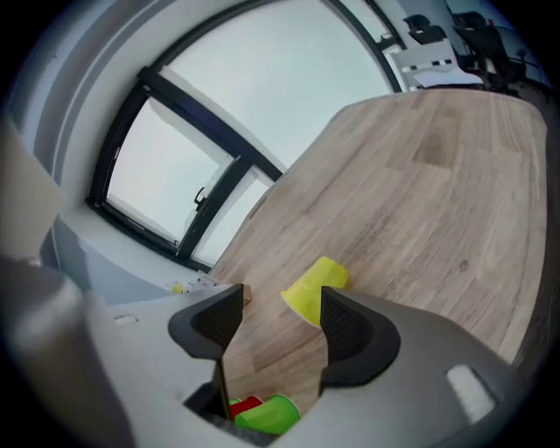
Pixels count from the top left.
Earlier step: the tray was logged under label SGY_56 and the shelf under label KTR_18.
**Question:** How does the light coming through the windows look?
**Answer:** Bright and washed out

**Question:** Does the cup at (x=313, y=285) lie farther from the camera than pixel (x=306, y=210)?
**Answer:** No.

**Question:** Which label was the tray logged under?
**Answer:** The tray was logged under label SGY_56.

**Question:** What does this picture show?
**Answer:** A tilted view past a gripper's dark fingertips shows a wooden table with a few colourful cups on it, with large windows and chairs in the background.

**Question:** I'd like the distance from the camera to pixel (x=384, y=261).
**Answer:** 14.7 centimetres.

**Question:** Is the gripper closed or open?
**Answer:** Open

